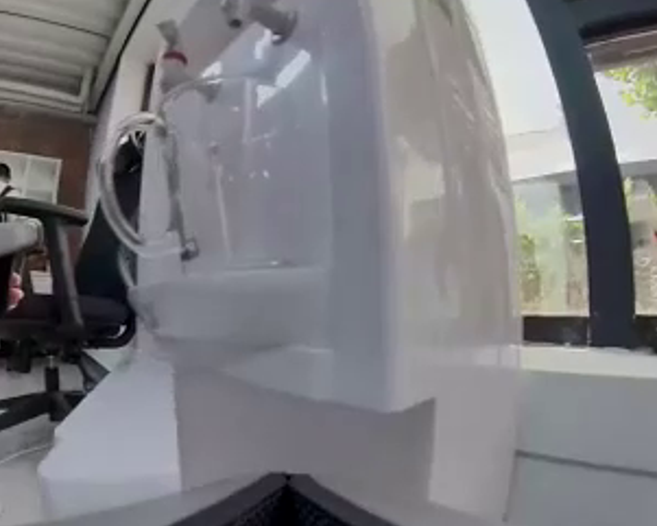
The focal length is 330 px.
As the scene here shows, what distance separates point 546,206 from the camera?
0.60m

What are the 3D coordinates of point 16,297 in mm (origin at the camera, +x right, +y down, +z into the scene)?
(-313, 24, 249)

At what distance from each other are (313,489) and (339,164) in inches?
5.04

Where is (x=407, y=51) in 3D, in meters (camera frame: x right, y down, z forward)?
(0.044, -0.116, 0.169)

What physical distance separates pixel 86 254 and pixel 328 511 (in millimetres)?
1384

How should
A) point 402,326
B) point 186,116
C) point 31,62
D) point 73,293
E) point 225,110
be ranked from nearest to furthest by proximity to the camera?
point 402,326 → point 225,110 → point 186,116 → point 73,293 → point 31,62

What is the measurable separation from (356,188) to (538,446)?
13.05 inches

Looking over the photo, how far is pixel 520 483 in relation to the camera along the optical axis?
28.3 centimetres

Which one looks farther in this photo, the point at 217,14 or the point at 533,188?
the point at 533,188

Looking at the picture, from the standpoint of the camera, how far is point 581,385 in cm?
27.1

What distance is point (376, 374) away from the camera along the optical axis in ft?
0.40

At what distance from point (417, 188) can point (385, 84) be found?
1.91 inches

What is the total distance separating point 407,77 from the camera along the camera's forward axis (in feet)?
0.53

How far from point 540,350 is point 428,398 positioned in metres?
0.45

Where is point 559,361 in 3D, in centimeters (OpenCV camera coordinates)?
(28.6, 11.0, 35.4)

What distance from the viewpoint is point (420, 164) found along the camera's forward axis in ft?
0.51

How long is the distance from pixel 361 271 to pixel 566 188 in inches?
25.70

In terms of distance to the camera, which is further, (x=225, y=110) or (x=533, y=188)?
(x=533, y=188)

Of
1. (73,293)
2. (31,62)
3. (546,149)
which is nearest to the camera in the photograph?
(546,149)

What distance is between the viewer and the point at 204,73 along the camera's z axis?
0.31 m

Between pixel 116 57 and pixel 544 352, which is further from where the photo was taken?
pixel 116 57

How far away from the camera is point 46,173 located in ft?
8.15

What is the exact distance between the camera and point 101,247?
100.7cm
